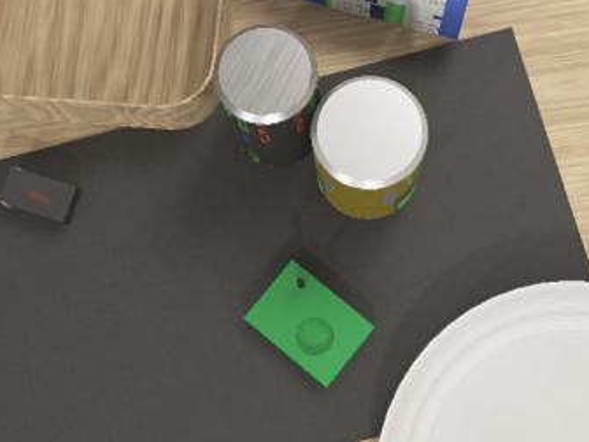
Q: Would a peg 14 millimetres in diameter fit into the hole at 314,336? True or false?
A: true
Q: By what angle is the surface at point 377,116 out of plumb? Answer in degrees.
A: 90°
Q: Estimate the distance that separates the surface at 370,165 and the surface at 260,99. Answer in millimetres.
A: 80 millimetres
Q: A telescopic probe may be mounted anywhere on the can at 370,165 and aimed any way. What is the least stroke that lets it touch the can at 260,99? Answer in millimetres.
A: 4 millimetres
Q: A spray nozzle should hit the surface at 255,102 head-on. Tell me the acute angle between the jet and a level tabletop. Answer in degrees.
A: 90°
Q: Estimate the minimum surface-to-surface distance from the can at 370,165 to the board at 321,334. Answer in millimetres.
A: 49 millimetres
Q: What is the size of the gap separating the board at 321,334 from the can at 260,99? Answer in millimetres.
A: 70 millimetres
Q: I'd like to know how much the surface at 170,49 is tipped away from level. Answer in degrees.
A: 0°
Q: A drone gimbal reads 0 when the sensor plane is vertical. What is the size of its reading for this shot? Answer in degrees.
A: 79°
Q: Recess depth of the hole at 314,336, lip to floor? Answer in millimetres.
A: 5 millimetres
